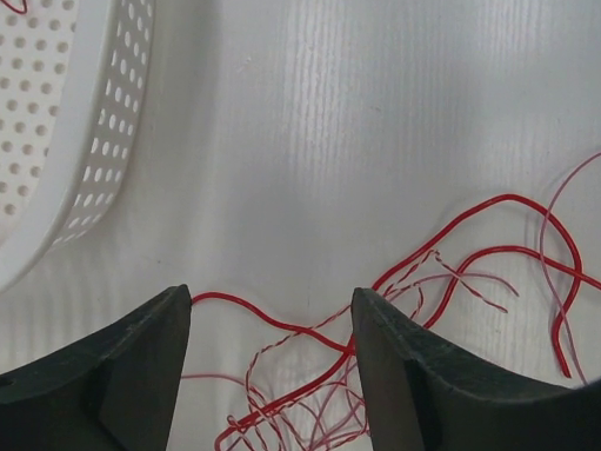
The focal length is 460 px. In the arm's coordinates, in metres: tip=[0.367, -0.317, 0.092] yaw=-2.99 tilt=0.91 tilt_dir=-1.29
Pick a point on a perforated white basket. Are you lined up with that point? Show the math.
Perforated white basket: pixel (24, 104)
Going straight down, the gripper lands at: (301, 280)
Error right in the picture ≈ -0.142 m
Error up in the picture ≈ 0.091 m
Picture right, in the arm's axes = (cos(yaw), sin(yaw)) = (cos(-2.99), sin(-2.99)) = (-0.989, -0.151)
Picture up, in the arm's axes = (-sin(yaw), cos(yaw)) = (0.151, -0.989)
Move = error right × picture right + error up × picture up = -0.142 × (-0.989, -0.151) + 0.091 × (0.151, -0.989) = (0.154, -0.069) m
Target = tip + move = (0.367, -0.317) + (0.154, -0.069) = (0.521, -0.386) m
Length of the move = √(0.154² + (-0.069)²) = 0.169 m
Lined up (within 0.02 m)? 0.169 ≥ 0.02, so no
